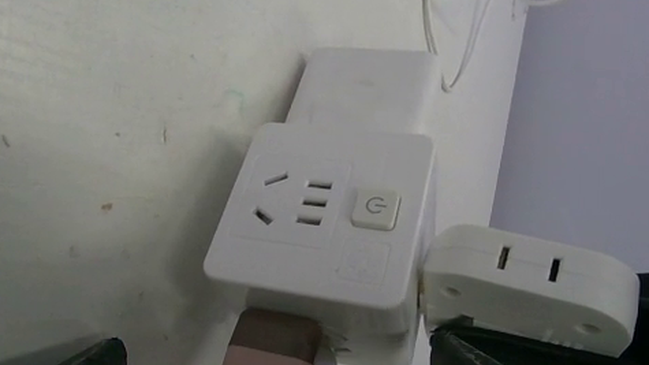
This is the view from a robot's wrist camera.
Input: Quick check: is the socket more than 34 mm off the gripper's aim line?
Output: no
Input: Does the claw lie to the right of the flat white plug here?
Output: no
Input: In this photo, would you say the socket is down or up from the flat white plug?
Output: up
